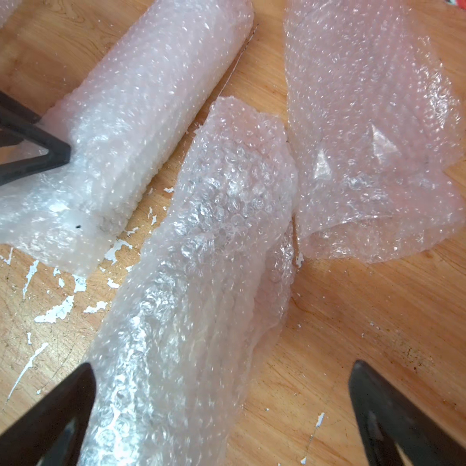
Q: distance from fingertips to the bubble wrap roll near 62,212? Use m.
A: roughly 0.194 m
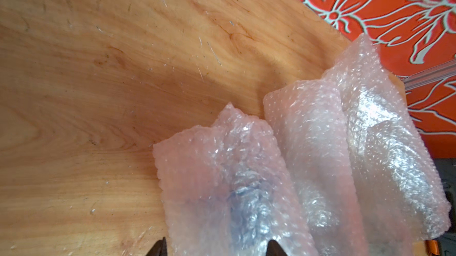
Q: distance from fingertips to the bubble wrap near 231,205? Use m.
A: roughly 0.041 m
